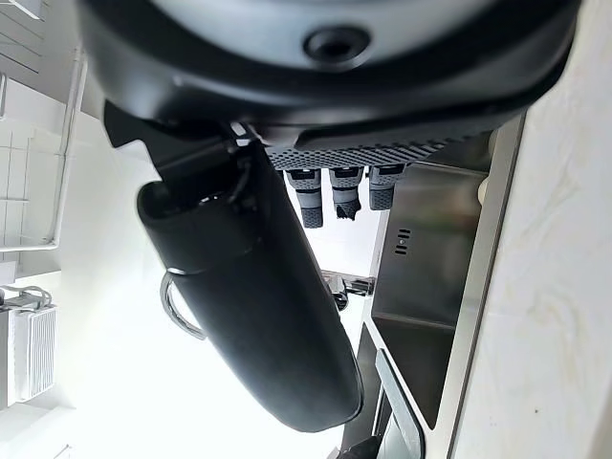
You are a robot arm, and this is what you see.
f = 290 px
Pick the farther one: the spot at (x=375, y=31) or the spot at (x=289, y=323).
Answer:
the spot at (x=289, y=323)
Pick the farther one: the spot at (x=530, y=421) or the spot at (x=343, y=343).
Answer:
the spot at (x=530, y=421)
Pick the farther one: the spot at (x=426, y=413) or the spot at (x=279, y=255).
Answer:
the spot at (x=426, y=413)
